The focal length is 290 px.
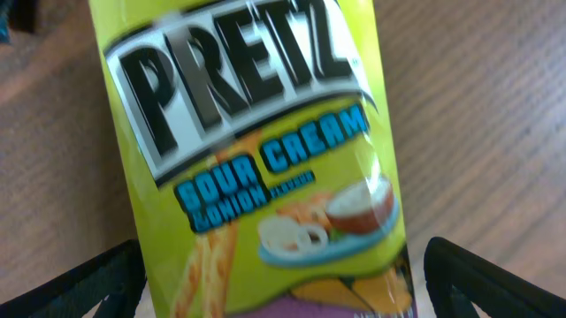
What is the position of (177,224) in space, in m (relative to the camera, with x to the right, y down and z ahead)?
(-0.027, 0.018, 0.076)

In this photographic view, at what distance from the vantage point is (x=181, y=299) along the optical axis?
0.078 meters

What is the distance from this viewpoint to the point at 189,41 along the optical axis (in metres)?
0.075

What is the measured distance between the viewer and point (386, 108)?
0.264ft

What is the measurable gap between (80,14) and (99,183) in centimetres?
6.0

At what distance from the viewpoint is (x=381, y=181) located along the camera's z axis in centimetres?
7.6

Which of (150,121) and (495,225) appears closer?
(150,121)

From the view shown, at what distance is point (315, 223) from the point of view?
7.5 centimetres

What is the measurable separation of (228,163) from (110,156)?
0.056 m

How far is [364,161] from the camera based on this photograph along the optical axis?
7.6 cm

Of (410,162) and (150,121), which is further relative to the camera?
(410,162)

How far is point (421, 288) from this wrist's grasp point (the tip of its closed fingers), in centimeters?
6.0

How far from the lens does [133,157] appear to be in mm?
77

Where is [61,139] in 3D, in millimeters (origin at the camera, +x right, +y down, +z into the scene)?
(-78, -7, 102)

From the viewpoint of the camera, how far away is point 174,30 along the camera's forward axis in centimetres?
7.5

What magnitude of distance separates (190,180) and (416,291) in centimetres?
9.6

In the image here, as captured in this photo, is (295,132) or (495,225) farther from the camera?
(495,225)

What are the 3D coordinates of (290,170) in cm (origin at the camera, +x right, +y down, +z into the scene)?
(0.3, 0.3, 7.4)

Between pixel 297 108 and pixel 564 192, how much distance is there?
0.380 feet

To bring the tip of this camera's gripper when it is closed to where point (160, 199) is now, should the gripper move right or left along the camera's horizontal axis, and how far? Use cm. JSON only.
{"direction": "left", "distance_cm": 3.2}

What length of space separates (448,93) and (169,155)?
0.331 ft

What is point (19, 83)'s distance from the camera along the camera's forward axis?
0.328ft

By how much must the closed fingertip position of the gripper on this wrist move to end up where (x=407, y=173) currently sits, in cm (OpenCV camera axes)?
(4.8, -2.9, 1.4)

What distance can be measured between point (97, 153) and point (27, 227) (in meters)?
0.037
